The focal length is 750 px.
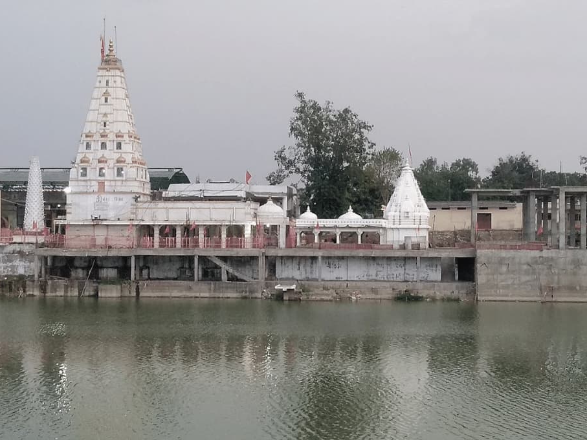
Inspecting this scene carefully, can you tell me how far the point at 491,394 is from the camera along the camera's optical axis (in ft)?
97.4

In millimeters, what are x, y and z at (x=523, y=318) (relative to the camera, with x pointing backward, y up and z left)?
(-44451, -5864, -13651)

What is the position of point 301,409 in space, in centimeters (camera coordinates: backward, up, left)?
(-2770, -703, -31)

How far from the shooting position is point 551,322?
142 ft

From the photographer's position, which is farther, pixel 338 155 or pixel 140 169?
pixel 338 155

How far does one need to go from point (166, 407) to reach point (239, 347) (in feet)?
30.9

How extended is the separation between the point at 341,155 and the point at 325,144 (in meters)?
1.89

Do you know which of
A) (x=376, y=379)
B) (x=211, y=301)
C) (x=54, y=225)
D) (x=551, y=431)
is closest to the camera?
(x=551, y=431)

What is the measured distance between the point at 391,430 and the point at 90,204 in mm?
37136

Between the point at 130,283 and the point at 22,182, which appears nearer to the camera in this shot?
the point at 130,283

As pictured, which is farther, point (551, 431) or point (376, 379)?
point (376, 379)

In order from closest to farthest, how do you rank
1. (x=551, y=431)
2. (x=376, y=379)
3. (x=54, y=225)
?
(x=551, y=431), (x=376, y=379), (x=54, y=225)

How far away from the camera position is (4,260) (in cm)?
5503

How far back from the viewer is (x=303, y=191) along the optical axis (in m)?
78.0

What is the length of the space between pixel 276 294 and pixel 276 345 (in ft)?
46.3

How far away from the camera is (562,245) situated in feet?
169

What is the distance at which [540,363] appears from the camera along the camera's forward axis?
113ft

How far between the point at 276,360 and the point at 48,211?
46532 millimetres

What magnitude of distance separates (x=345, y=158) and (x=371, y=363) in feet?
135

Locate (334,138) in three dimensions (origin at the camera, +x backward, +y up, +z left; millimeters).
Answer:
(-73182, 7943, -4051)

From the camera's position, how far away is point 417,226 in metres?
57.5

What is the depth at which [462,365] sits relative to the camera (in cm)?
3405

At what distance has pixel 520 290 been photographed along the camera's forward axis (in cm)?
5073
